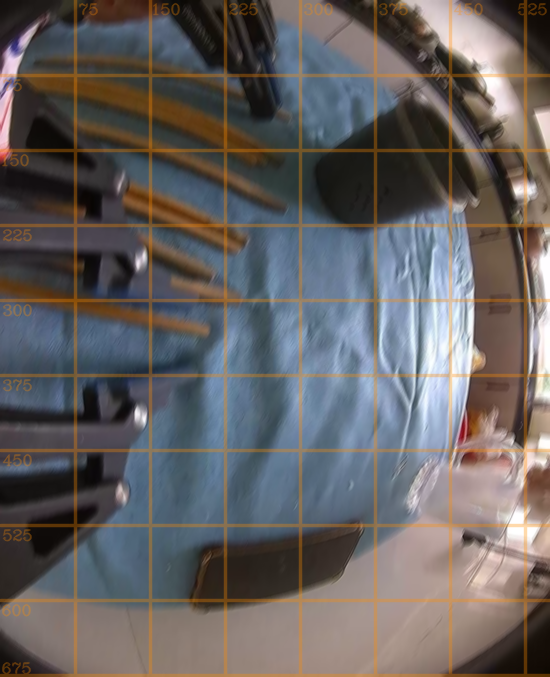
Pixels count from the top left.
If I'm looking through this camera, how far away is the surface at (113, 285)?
It's 67 mm away.
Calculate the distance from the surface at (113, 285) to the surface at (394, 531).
Best guess: 391 mm.
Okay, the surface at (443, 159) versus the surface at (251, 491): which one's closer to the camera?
It looks like the surface at (443, 159) is nearer.
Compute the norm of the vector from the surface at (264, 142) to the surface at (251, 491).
It comes to 237 mm.
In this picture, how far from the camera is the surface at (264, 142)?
Approximately 150 mm.
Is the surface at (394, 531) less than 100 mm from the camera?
no
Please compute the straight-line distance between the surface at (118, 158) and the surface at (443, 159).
Straight line: 177 mm.
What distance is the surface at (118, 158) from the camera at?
Estimated at 107 mm.
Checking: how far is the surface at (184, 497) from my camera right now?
I'd say 124 mm.
